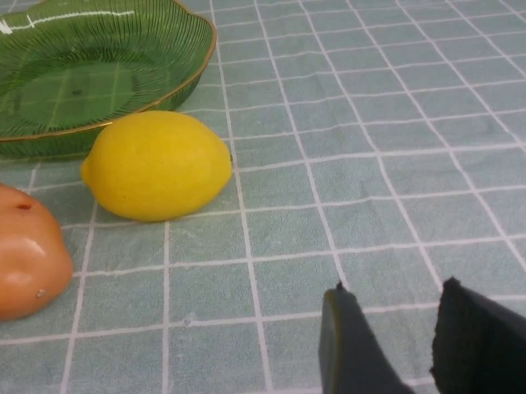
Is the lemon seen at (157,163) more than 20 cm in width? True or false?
false
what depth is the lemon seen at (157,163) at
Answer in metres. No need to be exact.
0.28 m
